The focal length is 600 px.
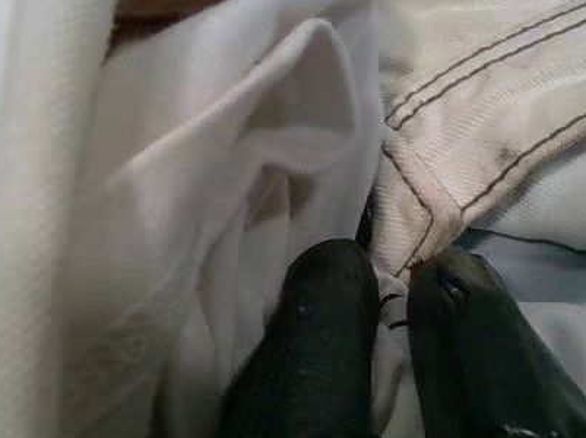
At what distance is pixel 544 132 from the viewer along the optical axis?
0.346 feet

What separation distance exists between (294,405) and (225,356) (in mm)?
11

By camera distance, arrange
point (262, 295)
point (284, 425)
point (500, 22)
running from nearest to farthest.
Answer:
point (284, 425)
point (262, 295)
point (500, 22)

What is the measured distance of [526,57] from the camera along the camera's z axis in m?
0.112

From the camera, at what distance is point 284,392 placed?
2.42 inches

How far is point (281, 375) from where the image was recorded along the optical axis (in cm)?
6.3

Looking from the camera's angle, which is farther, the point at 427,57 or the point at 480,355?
the point at 427,57

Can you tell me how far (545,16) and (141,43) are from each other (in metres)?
0.082

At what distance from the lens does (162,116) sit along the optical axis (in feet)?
0.212

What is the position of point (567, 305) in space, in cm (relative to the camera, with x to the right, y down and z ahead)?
(4.4, 1.4, 9.4)

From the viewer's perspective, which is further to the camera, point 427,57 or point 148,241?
point 427,57

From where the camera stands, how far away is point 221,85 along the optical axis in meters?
0.067

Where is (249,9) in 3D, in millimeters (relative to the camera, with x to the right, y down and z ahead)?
(-6, -27, 78)

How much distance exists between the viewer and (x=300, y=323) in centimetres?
6.7

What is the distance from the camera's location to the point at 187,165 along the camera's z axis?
6.5 centimetres

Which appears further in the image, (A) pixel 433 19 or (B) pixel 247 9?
(A) pixel 433 19

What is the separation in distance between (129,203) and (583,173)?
83mm

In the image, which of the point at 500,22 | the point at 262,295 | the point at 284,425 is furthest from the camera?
the point at 500,22

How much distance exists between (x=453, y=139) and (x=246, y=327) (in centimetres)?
6.5

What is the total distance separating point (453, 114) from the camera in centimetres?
11.8

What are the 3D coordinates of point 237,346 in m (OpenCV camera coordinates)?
(-0.006, 0.015, 0.068)

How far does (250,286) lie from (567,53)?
0.250 ft

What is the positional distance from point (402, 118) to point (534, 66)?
2.7cm
